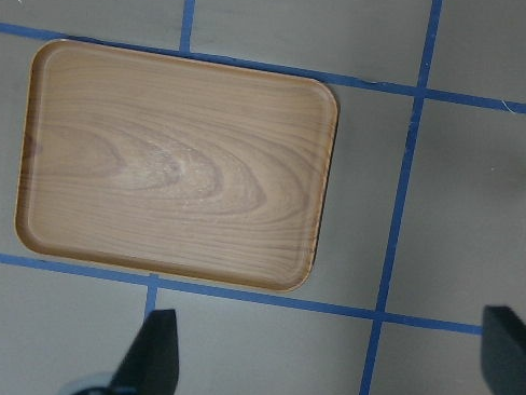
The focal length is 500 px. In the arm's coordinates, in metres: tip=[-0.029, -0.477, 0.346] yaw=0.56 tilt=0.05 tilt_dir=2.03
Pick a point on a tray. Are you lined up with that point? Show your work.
Tray: at (170, 165)
Where the gripper would land: (300, 175)
Offset right in the image ≈ -0.134 m
Offset up in the image ≈ 0.013 m
Image right, in the arm's axes = (cos(yaw), sin(yaw)) = (cos(0.56), sin(0.56)) = (0.847, 0.531)
Image up, in the arm's axes = (-sin(yaw), cos(yaw)) = (-0.531, 0.847)
Move = offset right × image right + offset up × image up = -0.134 × (0.847, 0.531) + 0.013 × (-0.531, 0.847) = (-0.120, -0.060) m
Goal = tip + move = (-0.029, -0.477) + (-0.120, -0.060) = (-0.149, -0.537) m
Distance to move = √((-0.120)² + (-0.060)²) = 0.134 m
Lined up (within 0.02 m)? 0.134 ≥ 0.02, so no
